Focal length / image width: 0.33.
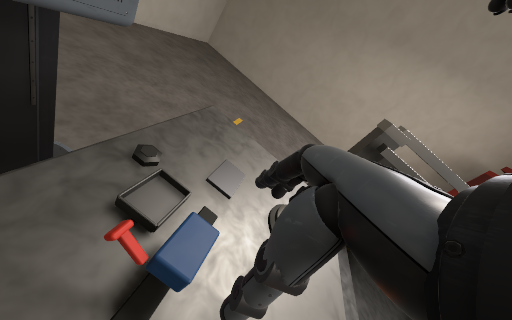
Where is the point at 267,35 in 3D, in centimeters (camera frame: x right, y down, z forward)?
(27.9, -302.1, 452.7)

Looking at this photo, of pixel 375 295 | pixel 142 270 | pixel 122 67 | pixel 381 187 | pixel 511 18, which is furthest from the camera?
pixel 511 18

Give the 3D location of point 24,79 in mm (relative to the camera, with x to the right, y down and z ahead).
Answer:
(-662, -230, 534)

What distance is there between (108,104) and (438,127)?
614.3 cm

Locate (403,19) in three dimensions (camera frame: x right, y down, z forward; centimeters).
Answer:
(297.4, -283.3, 376.2)

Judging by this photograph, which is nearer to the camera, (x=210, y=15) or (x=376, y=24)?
(x=376, y=24)

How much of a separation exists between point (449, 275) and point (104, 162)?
460 mm

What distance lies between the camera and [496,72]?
3.707 meters

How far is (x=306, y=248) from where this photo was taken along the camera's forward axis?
8.2cm

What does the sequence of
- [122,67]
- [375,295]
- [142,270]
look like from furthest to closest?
[122,67], [375,295], [142,270]

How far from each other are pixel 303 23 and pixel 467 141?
463.9cm

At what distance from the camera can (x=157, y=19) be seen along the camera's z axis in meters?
3.264

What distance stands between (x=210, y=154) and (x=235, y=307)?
1.601ft

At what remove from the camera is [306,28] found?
4260 mm

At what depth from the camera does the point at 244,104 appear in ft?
11.495

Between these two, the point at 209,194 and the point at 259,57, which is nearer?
the point at 209,194

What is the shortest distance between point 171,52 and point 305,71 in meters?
3.070

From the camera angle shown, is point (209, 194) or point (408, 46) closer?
point (209, 194)

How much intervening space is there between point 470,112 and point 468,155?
41.03 inches

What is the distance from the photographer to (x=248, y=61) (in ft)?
16.030

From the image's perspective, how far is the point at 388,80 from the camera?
4.236 m

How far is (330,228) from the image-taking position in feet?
0.259

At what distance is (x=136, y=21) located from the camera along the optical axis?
117.29 inches
